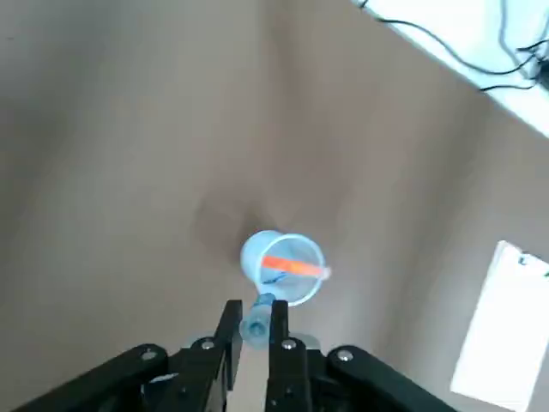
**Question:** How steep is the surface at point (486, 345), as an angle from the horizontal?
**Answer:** 0 deg

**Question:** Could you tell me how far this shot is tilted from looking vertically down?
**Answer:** 19 deg

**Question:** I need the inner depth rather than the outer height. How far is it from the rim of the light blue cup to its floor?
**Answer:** 0.09 meters

